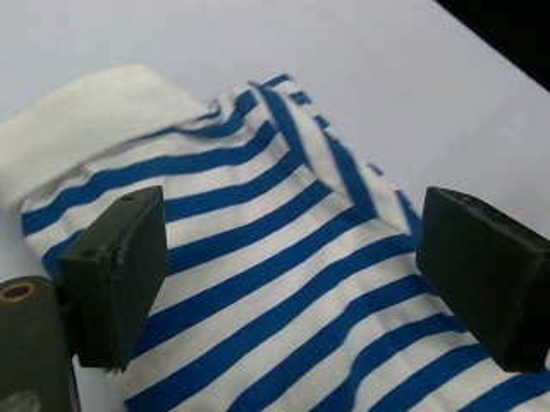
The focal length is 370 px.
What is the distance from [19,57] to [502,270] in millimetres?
227

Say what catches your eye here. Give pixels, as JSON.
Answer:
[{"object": "white band", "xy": [74, 121]}]

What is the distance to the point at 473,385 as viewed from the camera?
153mm

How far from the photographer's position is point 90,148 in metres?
0.134

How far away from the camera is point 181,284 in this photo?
127 millimetres

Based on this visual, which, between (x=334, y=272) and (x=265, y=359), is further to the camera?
(x=334, y=272)

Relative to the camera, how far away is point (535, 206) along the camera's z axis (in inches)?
10.38

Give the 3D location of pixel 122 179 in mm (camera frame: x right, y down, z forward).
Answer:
(-56, -10, 134)

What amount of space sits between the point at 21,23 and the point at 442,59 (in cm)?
30.9

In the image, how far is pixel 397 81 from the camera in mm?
286

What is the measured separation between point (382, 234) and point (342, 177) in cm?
3.0

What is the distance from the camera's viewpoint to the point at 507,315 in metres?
0.076

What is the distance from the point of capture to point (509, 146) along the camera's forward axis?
0.290m

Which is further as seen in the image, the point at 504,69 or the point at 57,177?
the point at 504,69

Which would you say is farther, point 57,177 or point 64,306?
point 57,177

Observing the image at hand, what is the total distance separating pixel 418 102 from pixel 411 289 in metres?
0.173

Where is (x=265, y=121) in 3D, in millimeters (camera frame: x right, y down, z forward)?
(-5, -40, 176)

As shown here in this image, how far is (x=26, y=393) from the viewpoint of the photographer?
0.143ft
